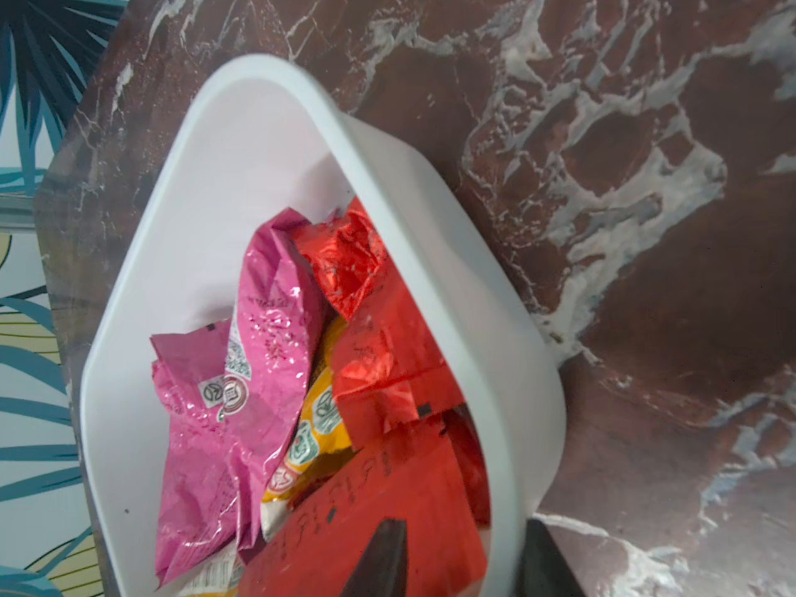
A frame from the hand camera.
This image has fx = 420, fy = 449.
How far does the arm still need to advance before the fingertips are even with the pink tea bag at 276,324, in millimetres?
Approx. 64 mm.
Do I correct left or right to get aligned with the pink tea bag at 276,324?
Left.
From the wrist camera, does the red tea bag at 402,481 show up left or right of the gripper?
Left.
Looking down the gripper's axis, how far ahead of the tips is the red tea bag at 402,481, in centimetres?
Approx. 2.2 cm.
